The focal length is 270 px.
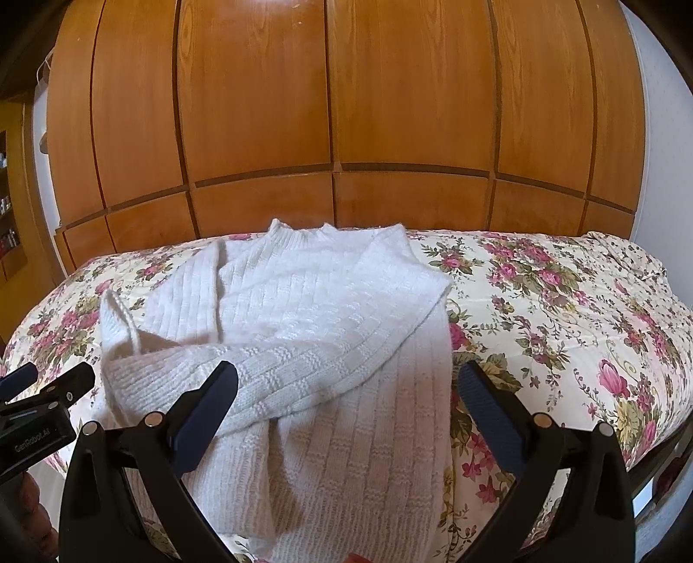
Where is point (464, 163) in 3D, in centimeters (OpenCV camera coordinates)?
(27.9, -29.9, 53.4)

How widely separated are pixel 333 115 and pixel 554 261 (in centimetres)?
57.0

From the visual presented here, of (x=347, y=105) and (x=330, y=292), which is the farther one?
(x=347, y=105)

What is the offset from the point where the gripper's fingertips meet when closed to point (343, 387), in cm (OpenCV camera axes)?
(-0.4, 4.4, 8.3)

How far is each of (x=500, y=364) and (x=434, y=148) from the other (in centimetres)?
49.0

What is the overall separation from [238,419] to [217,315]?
0.186m

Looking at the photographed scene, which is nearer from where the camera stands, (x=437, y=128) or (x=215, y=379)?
(x=215, y=379)

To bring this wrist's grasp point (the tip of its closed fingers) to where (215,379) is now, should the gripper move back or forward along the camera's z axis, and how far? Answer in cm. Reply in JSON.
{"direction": "back", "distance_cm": 4.1}

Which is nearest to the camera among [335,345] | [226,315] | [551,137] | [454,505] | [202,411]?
[202,411]

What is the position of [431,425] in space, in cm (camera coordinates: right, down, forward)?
(6.6, 10.5, 18.1)

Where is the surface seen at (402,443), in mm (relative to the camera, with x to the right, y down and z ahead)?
(42, 114, 172)

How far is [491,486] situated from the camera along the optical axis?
5.49 inches

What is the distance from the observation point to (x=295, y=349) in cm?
21.1

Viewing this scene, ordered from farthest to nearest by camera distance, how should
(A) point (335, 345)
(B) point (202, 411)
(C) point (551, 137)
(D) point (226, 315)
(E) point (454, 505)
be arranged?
(C) point (551, 137)
(D) point (226, 315)
(A) point (335, 345)
(E) point (454, 505)
(B) point (202, 411)

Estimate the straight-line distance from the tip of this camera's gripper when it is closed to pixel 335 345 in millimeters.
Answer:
102

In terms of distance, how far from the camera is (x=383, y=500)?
13.8cm

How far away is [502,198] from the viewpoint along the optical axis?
0.573 m

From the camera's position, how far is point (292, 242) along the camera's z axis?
455 mm

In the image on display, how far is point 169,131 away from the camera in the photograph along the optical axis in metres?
0.477

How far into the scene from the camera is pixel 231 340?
287 mm

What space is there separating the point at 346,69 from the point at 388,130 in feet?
0.560

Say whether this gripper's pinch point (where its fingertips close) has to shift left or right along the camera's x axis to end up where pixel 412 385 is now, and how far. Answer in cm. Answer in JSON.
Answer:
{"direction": "right", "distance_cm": 5.6}

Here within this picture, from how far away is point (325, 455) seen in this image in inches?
6.68

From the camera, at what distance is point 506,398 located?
0.072 m

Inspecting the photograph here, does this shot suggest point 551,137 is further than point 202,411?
Yes

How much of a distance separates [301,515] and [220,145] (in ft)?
2.251

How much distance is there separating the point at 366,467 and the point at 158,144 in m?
0.796
